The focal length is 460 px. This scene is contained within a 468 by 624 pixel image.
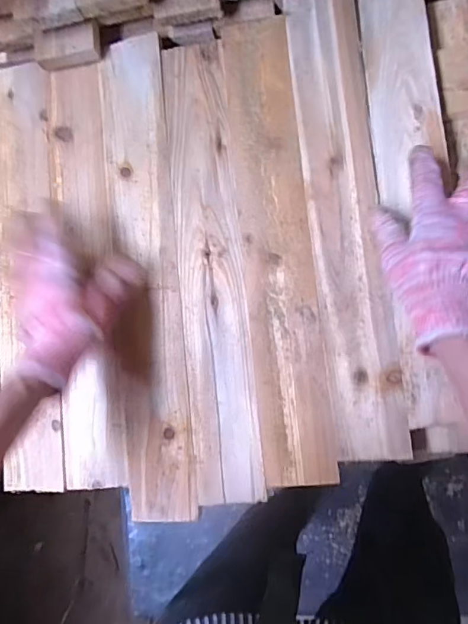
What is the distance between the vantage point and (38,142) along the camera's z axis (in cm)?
53.7

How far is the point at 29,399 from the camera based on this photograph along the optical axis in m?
0.380

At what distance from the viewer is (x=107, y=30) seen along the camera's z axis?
542 mm

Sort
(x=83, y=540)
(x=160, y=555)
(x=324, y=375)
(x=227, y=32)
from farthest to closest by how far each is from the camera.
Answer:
(x=83, y=540) > (x=160, y=555) > (x=227, y=32) > (x=324, y=375)

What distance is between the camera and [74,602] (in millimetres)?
2004

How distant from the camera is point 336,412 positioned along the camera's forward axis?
1.479ft

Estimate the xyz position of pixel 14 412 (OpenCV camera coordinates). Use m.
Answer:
(-0.176, 0.080, 0.365)

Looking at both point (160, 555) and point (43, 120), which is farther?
point (160, 555)

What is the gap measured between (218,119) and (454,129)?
25.8cm

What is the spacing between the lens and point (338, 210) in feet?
1.543

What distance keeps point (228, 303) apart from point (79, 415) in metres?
0.204

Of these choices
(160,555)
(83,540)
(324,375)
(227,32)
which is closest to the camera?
(324,375)

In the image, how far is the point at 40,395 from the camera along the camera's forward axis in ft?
1.276

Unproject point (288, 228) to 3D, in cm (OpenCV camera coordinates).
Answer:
(5.7, -8.7, 47.6)

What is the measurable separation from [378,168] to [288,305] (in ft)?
0.552

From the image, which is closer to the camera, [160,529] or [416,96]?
[416,96]

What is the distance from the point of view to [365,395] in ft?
1.471

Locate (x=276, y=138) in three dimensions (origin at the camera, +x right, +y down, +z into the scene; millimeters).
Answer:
(45, -187, 489)

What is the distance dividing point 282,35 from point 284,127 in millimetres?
106

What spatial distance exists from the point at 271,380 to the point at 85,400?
204mm

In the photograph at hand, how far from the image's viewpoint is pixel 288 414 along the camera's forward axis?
45.7 cm

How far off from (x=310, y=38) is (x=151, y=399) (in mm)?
427

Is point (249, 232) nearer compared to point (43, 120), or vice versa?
point (249, 232)
